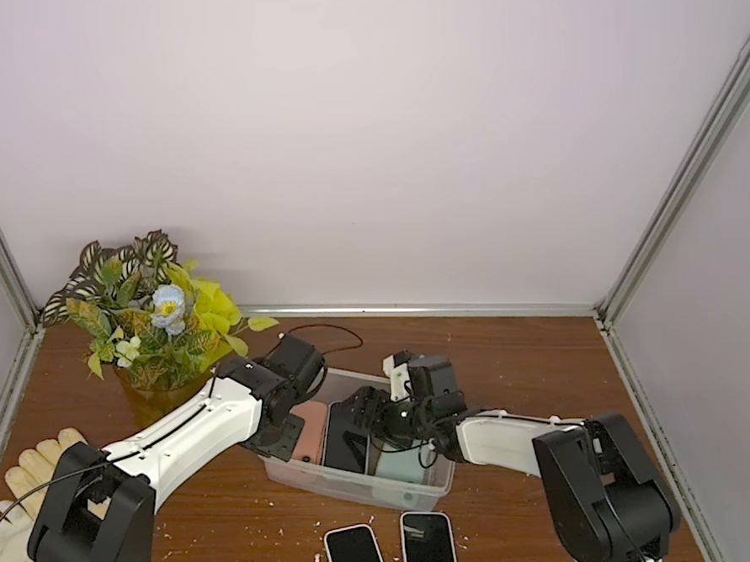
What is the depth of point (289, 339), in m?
0.765
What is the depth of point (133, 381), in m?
0.905
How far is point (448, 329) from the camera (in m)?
1.216
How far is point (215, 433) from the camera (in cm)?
59.8
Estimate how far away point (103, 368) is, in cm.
86.0
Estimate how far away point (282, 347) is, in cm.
76.1
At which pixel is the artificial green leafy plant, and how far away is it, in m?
(155, 320), 0.870 m
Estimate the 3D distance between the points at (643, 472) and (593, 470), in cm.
5.0
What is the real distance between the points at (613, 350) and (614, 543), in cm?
80.5
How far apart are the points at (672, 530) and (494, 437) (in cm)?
20.6
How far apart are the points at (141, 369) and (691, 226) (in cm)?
94.4
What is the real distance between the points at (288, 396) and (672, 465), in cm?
77.6
